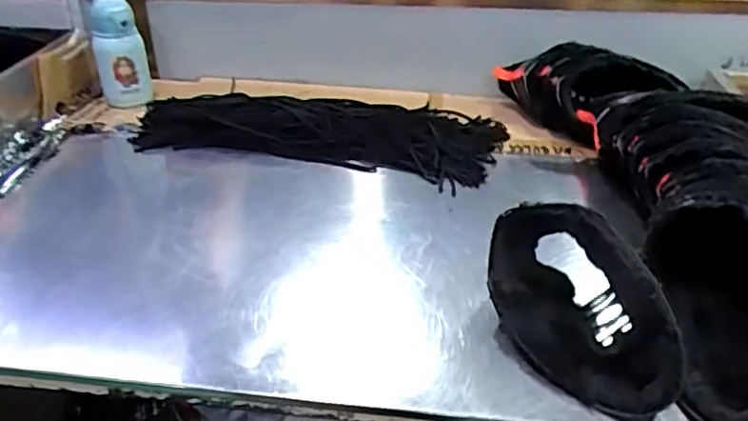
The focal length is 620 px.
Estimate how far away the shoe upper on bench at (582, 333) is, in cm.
54.3
